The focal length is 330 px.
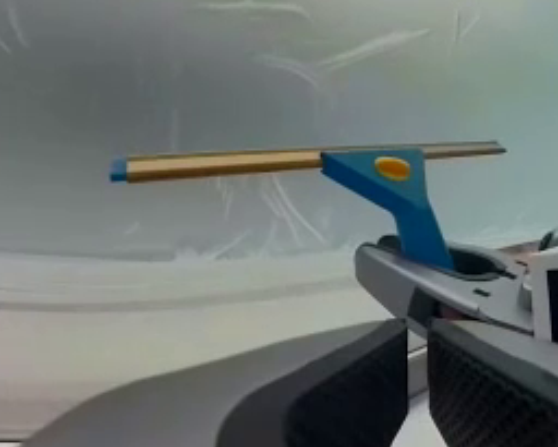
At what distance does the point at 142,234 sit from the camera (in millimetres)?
245

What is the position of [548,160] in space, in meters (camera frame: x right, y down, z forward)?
(0.402, -0.087, 0.382)

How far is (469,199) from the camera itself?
0.36m

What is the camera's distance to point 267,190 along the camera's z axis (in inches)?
9.96

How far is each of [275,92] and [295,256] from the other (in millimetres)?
158

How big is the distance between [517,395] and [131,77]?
0.21 m

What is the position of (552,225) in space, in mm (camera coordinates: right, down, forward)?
(618, 29, 591)

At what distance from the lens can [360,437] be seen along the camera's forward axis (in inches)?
3.47

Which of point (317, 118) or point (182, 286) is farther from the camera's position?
point (182, 286)

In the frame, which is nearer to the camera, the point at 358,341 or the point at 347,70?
the point at 358,341

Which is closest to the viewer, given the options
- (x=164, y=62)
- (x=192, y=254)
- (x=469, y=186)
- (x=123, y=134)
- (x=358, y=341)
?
(x=358, y=341)

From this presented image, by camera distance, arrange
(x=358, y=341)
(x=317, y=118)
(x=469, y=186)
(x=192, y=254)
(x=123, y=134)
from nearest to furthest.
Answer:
1. (x=358, y=341)
2. (x=123, y=134)
3. (x=317, y=118)
4. (x=192, y=254)
5. (x=469, y=186)

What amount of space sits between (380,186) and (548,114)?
0.30 metres

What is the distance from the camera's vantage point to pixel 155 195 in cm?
22.7

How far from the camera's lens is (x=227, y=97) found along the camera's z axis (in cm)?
19.6

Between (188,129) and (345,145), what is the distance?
0.11 m

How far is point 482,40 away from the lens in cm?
20.9

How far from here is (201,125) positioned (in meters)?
0.20

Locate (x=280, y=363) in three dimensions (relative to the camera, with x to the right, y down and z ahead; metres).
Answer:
(-0.001, 0.037, 0.089)

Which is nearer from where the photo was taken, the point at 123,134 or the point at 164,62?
the point at 164,62

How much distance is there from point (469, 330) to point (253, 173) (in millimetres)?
179

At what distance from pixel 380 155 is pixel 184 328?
0.43 m

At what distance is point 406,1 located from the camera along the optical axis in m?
0.18
